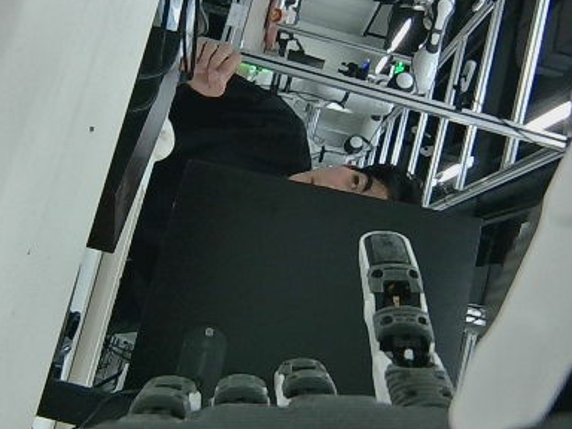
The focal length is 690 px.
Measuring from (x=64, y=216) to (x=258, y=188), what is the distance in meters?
0.357

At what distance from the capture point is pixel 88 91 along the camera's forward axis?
0.372 m

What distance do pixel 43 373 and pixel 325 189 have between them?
37.6 centimetres

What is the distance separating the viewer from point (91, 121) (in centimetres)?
39.5

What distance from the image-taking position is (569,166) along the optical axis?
0.299 ft

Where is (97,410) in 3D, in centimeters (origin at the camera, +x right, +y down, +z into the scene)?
(-15.3, 15.9, 55.5)

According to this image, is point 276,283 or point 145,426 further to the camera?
point 276,283

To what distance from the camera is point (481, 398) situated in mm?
85

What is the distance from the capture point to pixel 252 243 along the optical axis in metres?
0.714

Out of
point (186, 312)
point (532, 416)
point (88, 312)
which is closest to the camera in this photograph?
point (532, 416)

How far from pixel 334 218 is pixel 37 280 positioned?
395mm

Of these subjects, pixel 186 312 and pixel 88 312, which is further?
pixel 88 312

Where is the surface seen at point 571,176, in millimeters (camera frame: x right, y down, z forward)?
(36, -5, 90)

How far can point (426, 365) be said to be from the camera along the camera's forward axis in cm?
19.2

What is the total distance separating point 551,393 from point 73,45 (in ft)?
0.981

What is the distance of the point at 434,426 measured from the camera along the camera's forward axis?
91 millimetres

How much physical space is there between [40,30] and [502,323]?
24.9cm

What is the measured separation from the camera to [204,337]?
26.99 inches

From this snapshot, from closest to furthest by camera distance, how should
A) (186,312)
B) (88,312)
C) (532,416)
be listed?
(532,416)
(186,312)
(88,312)

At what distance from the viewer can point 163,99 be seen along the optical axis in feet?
2.203

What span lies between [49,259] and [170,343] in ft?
1.048

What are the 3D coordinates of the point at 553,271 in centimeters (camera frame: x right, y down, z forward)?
(3.2, 0.7, 8.6)
